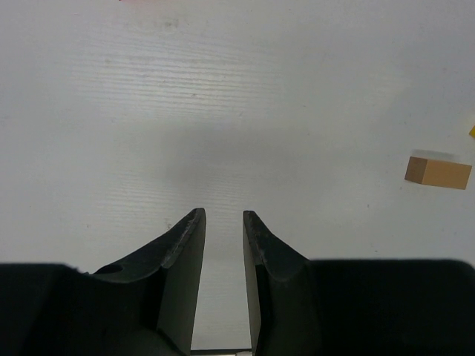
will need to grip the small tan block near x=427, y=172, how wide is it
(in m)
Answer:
About 0.024 m across.
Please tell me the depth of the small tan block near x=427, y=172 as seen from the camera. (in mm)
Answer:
Somewhere near 275 mm.
